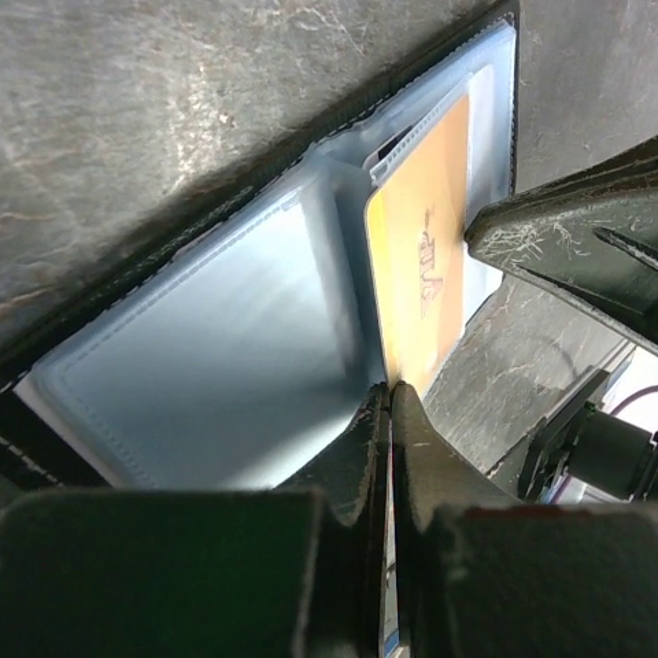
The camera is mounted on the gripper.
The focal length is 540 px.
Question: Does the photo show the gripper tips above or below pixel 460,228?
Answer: below

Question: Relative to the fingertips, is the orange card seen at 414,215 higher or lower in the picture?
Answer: higher

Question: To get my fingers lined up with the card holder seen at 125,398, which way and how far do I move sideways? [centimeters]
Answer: left 4.3

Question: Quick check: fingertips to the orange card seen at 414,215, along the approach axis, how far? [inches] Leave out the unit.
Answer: 0.9

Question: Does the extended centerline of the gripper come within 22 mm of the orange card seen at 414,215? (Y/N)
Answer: N

